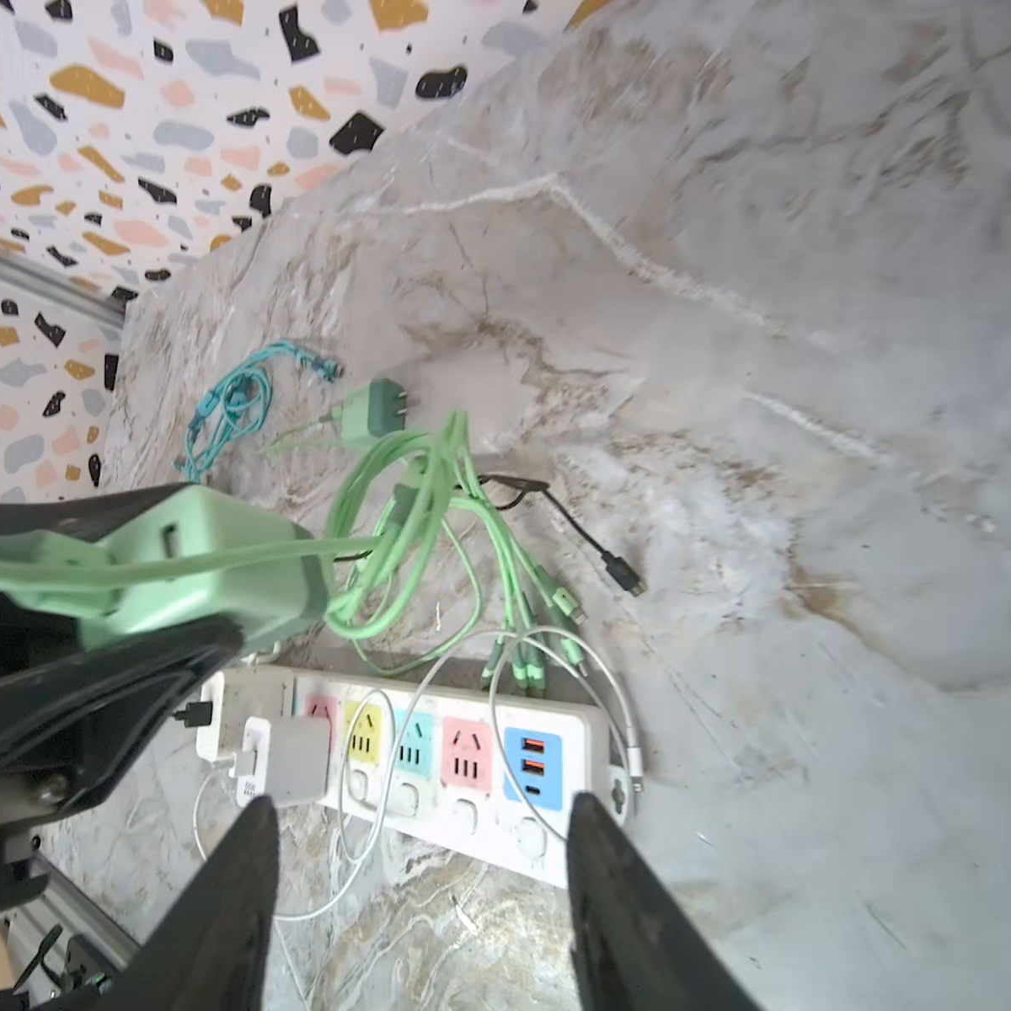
To grasp the white plug located at (x=280, y=763), the gripper must open about 61mm.
From where the picture was taken, the white plug located at (x=280, y=763) is about 357mm away.
